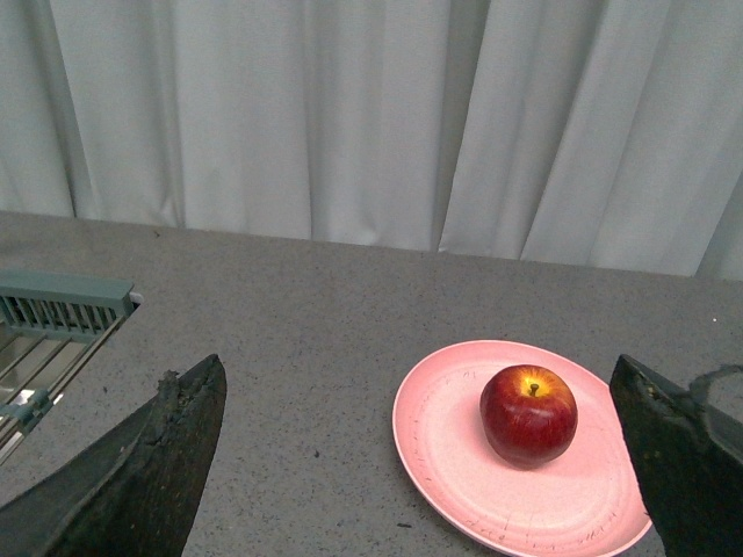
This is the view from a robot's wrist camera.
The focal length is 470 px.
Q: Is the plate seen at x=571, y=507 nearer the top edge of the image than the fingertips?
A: no
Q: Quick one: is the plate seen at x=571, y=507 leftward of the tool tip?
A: no
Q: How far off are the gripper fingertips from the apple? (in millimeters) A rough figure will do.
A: ~299 millimeters
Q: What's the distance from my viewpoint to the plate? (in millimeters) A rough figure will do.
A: ~371 millimeters
